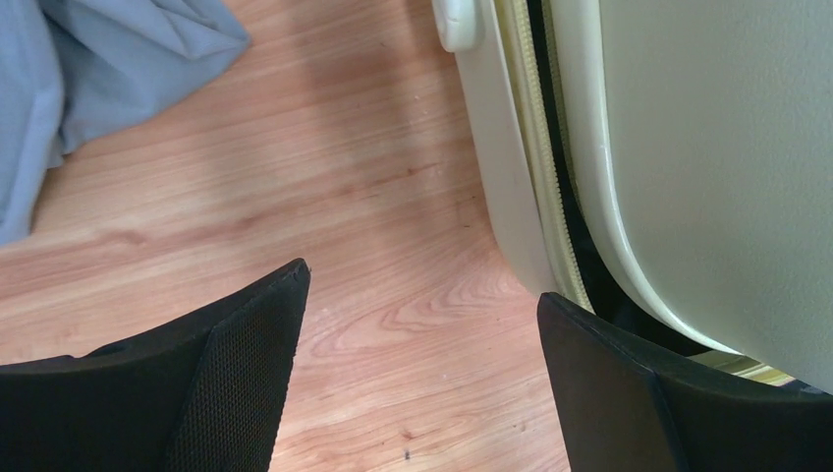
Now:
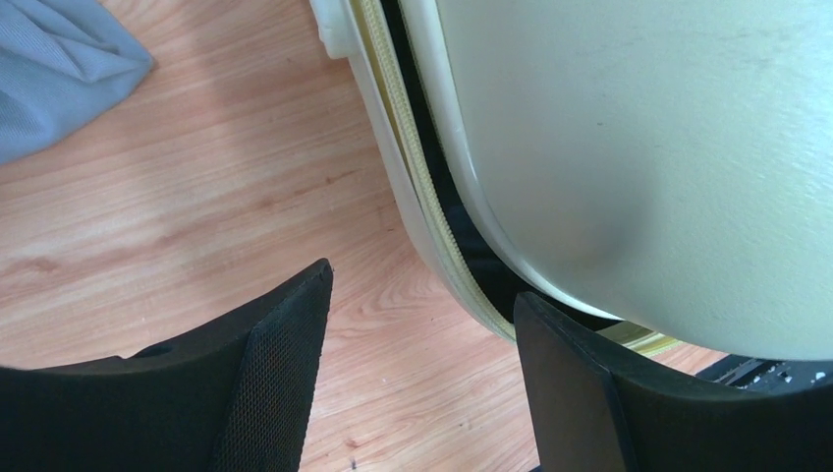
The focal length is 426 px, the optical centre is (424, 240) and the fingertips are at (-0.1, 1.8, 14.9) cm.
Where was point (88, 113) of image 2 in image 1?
[185, 89]
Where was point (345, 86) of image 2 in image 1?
[437, 73]
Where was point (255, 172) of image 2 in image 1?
[338, 158]
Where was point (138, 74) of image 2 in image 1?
[236, 52]
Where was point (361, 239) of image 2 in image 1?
[437, 233]
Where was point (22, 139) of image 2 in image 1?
[124, 112]
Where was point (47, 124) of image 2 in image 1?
[149, 99]
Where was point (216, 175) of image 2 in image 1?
[300, 159]
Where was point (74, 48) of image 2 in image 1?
[180, 24]
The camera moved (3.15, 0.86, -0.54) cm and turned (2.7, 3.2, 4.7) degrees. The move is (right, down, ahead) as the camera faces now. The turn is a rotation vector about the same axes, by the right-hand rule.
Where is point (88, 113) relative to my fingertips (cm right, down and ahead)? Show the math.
Match in image 1: (185, 89)
Lens distortion: small
With the camera's turn undone = (185, 89) rotated by (-2.7, -3.2, -4.7) degrees = (145, 128)
Shift in x = 145 - 88 = 57 px
Pixels from centre = 145 - 424 = -279 px
Depth = (focal length × move right - pixels from centre × move ahead) / shift = (426 × 3.15 - (-279) × (-0.54)) / 57 = (1341.9 - 150.66) / 57 = 1191.24 / 57 = 20.9 cm
Right of the camera ≈ -16.7 cm
Down from the camera ≈ -6.3 cm
From the fingertips = (right, down, depth) - fingertips = (-16.7, -6.3, 20.9) - (-0.1, 1.8, 14.9) = (-16.6, -8.1, 6.0) cm
Between the fingers? no
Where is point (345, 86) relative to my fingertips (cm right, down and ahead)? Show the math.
Match in image 1: (437, 73)
Lens distortion: small
With the camera's turn undone = (437, 73) rotated by (-2.7, -3.2, -4.7) degrees = (401, 96)
Shift in x = 401 - 345 = 56 px
Pixels from centre = 401 - 424 = -23 px
Depth = (focal length × move right - pixels from centre × move ahead) / shift = (426 × 3.15 - (-23) × (-0.54)) / 56 = (1341.9 - 12.42) / 56 = 1329.48 / 56 = 23.7 cm
Right of the camera = (x - centre x) × depth / focal length = (345 - 424) × 23.7 / 426 = -4.4 cm
Down from the camera = (y - centre y) × depth / focal length = (86 - 240) × 23.7 / 426 = -8.6 cm
From the fingertips = (right, down, depth) - fingertips = (-4.4, -8.6, 23.7) - (-0.1, 1.8, 14.9) = (-4.3, -10.4, 8.8) cm
Between the fingers? no
